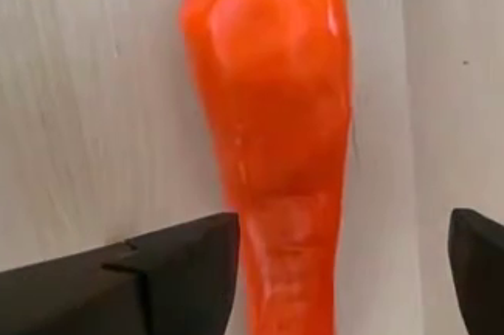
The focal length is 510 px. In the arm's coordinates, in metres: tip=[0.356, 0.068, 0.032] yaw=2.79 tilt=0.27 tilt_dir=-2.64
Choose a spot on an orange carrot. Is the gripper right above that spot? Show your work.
Orange carrot: pixel (272, 149)
Going straight down, the gripper lands at: (313, 226)
Offset right in the image ≈ -0.011 m
Offset up in the image ≈ 0.019 m
Image right, in the arm's axes = (cos(yaw), sin(yaw)) = (cos(2.79), sin(2.79)) = (-0.939, 0.344)
Image up, in the arm's axes = (-sin(yaw), cos(yaw)) = (-0.344, -0.939)
Move = offset right × image right + offset up × image up = -0.011 × (-0.939, 0.344) + 0.019 × (-0.344, -0.939) = (0.004, -0.022) m
New position = tip + move = (0.356, 0.068) + (0.004, -0.022) = (0.360, 0.046) m
Distance to move = √(0.004² + (-0.022)²) = 0.022 m
Lined up (within 0.02 m)? 0.022 ≥ 0.02, so no
